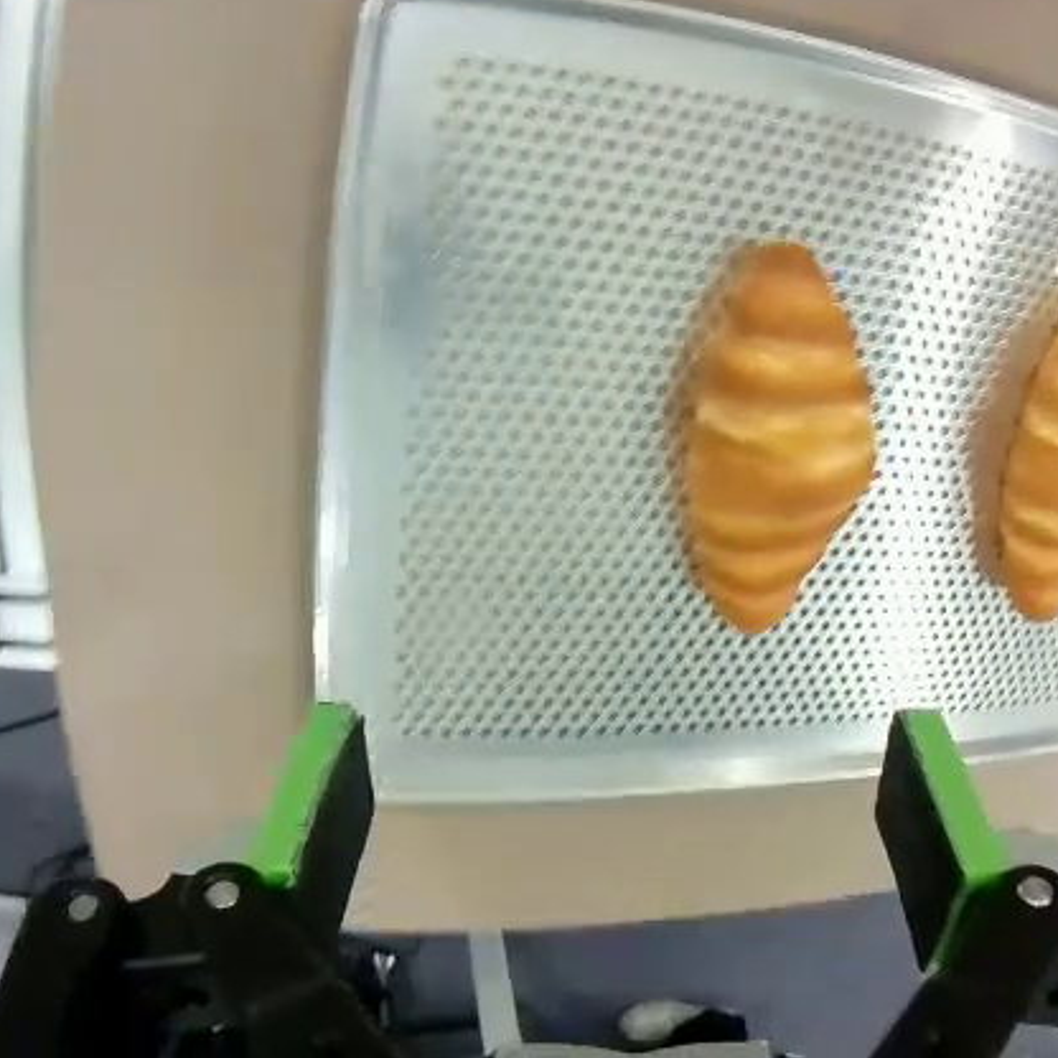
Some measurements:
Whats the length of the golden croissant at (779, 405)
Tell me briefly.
My estimate is 13.8cm.
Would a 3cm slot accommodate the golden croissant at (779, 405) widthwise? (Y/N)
N
